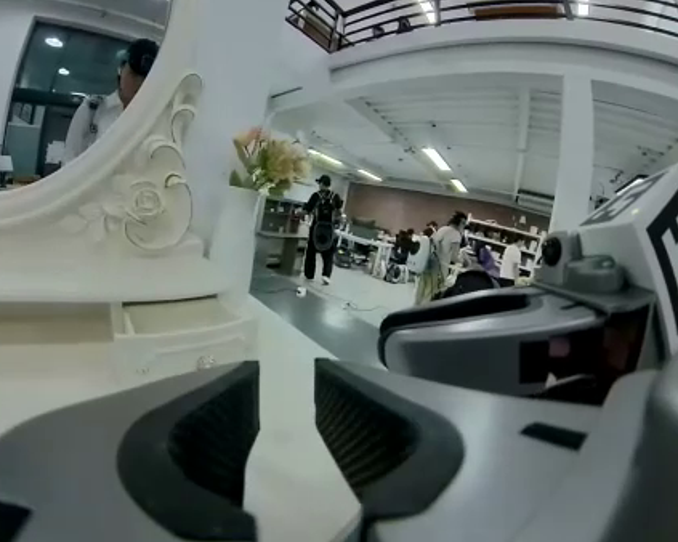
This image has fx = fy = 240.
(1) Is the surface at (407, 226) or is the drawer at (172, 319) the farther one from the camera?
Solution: surface at (407, 226)
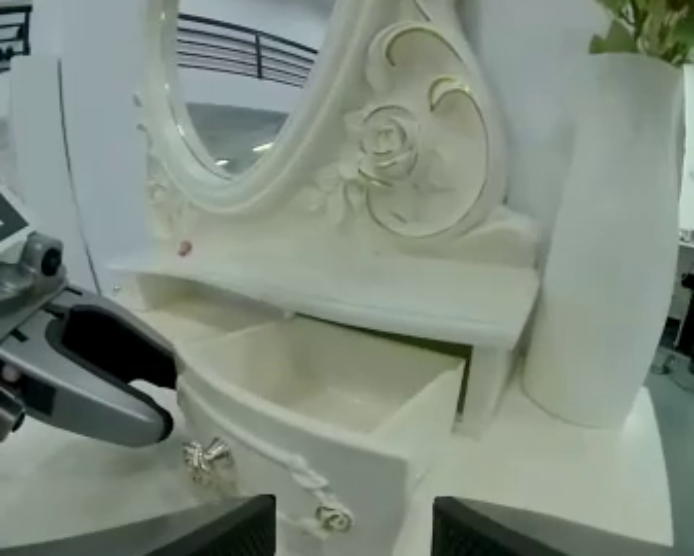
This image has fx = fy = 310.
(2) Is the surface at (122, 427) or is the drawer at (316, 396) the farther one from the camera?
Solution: drawer at (316, 396)
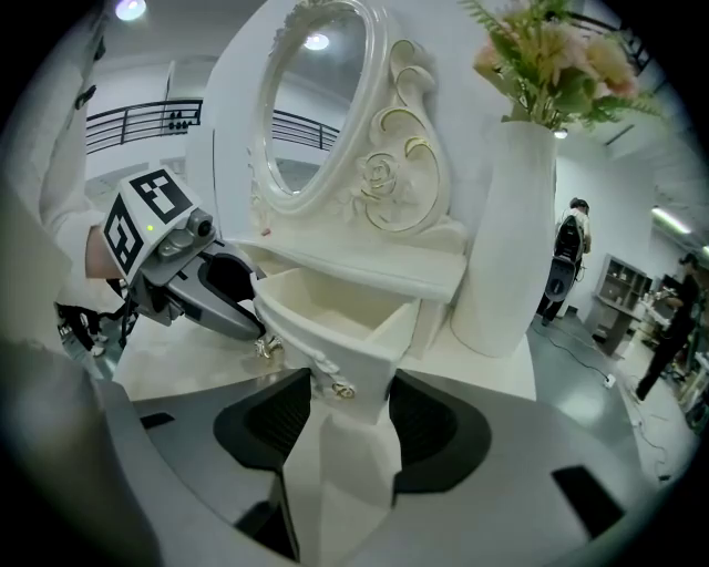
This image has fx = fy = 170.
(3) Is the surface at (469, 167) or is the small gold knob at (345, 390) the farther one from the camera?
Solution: surface at (469, 167)
